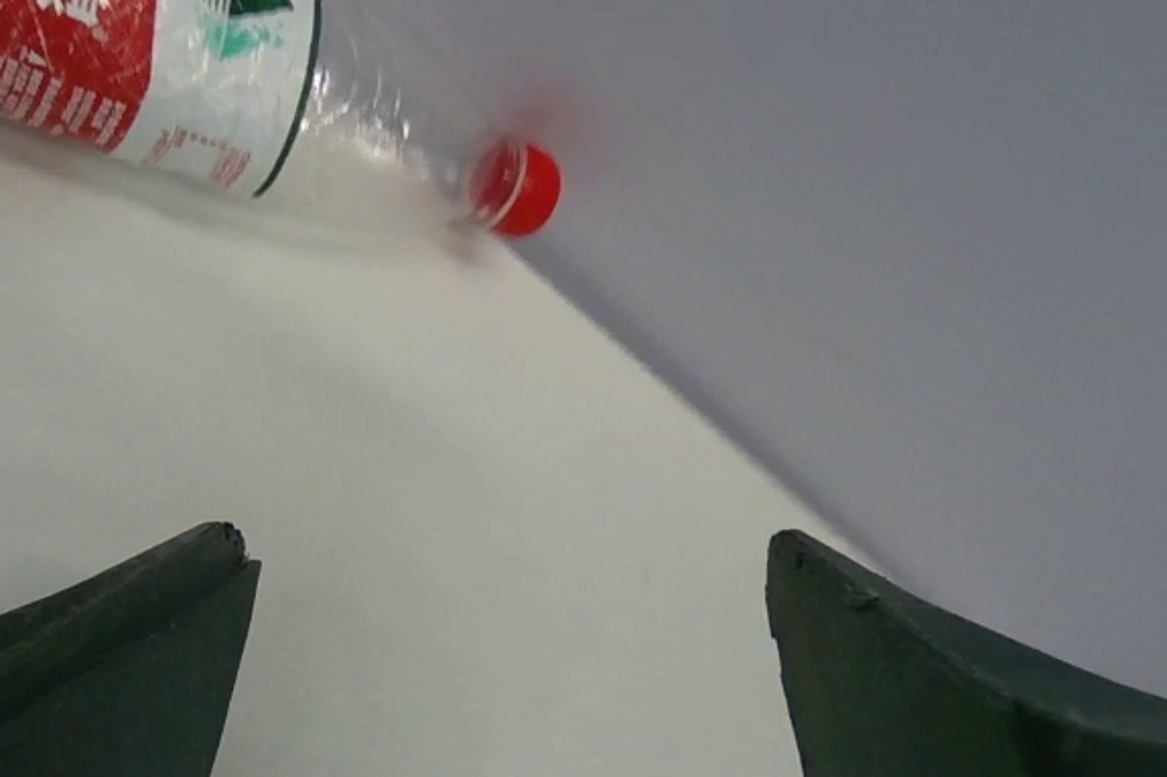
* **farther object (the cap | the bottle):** The cap.
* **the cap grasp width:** 2.9 centimeters.
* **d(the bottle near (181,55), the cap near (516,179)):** 11.7 centimeters.
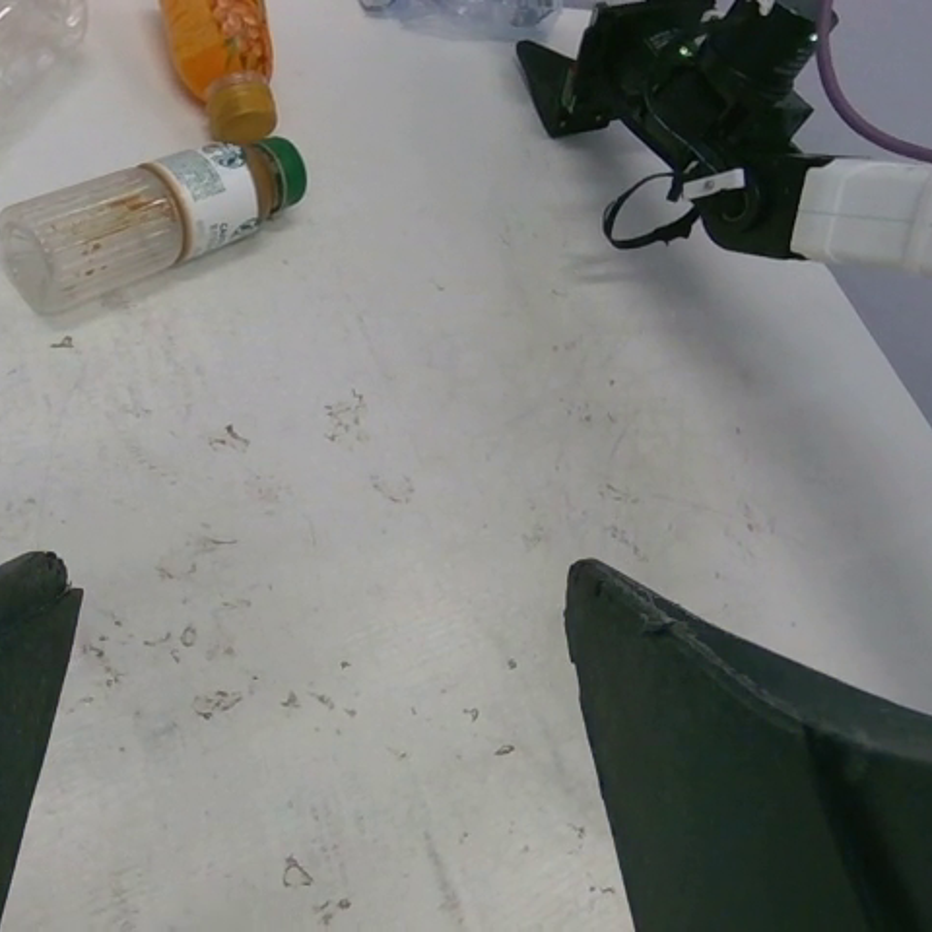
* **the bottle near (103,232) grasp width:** 5.0 centimeters.
